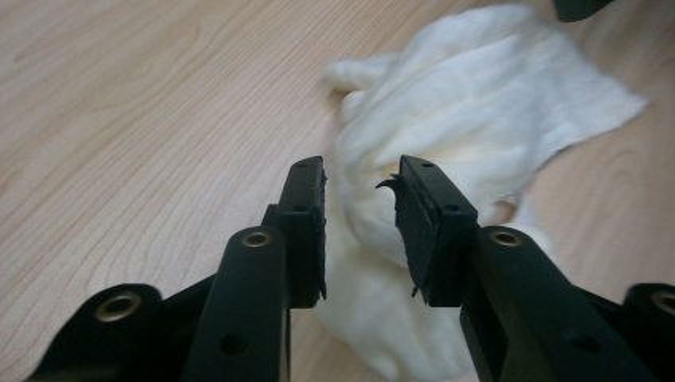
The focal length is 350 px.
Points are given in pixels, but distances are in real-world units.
distance between the spot at pixel [518, 93] and the spot at pixel [132, 155] ... 18.1 centimeters
the spot at pixel [518, 93] depth ... 14.1 centimeters
excess range of the spot at pixel [132, 155] relative to the spot at pixel [405, 202] ... 7.4 centimeters
the spot at pixel [245, 234] observed depth ... 7.7 centimeters
the spot at pixel [599, 247] range from camera ... 15.7 centimeters
straight-line distance the spot at pixel [532, 288] to the spot at pixel [245, 234] ... 5.8 centimeters
depth to the spot at pixel [532, 288] ... 6.0 centimeters
